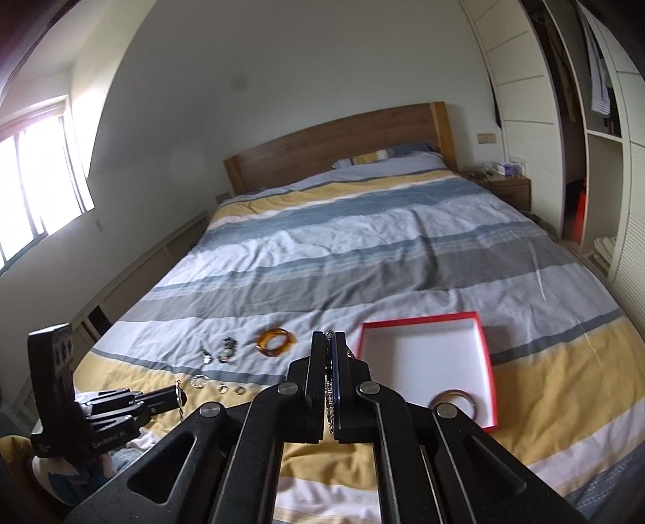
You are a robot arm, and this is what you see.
The estimated depth of the box at (423, 362) from the camera is thirty-seven centimetres.
The estimated distance from the nightstand at (504, 186) to the box at (423, 362) is one hundred sixty centimetres.
The straight-line distance between the spot at pixel (363, 435) and the spot at pixel (234, 302) is seventy centimetres.
Between the spot at pixel (386, 381) and the nightstand at (504, 186), the lens is nearest to the spot at pixel (386, 381).
The estimated distance from the spot at pixel (215, 111) to the spot at pixel (386, 381) is two hundred thirty-seven centimetres.
